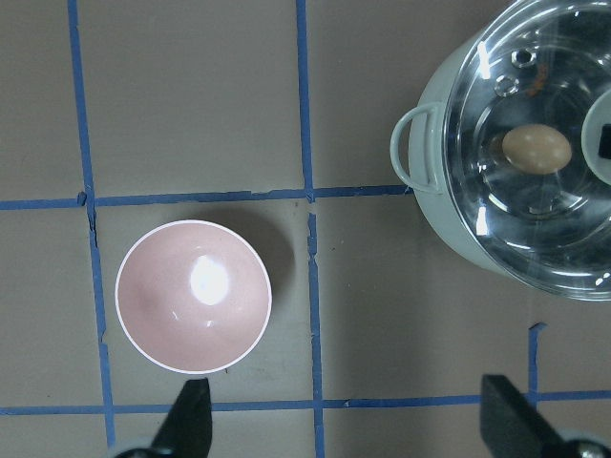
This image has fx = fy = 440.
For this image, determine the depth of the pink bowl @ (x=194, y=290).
47.8 centimetres

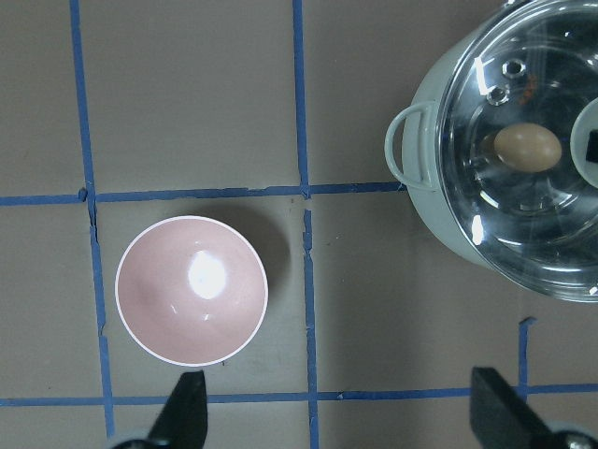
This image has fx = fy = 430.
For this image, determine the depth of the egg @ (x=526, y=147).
38.1 centimetres

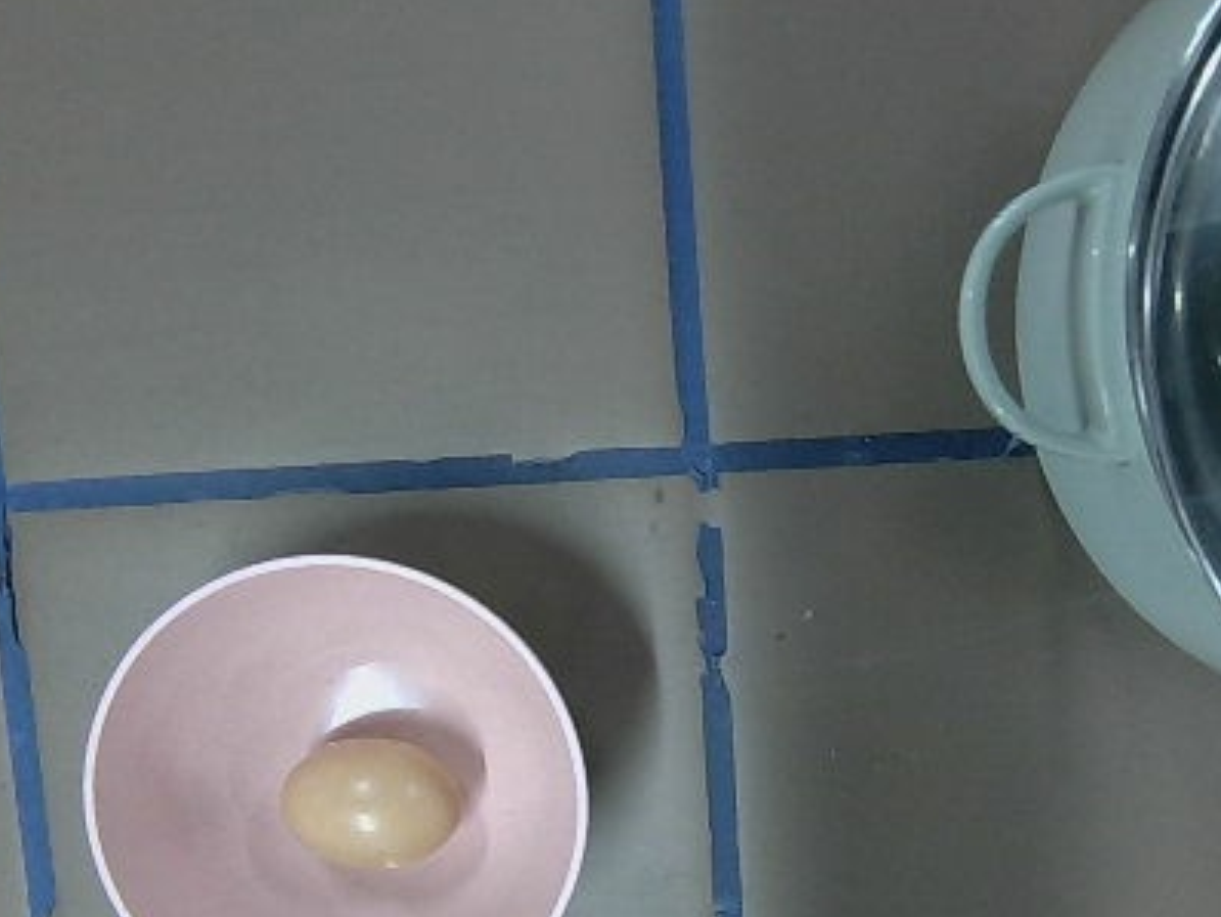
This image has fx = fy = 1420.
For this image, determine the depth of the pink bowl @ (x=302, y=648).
46.8 centimetres

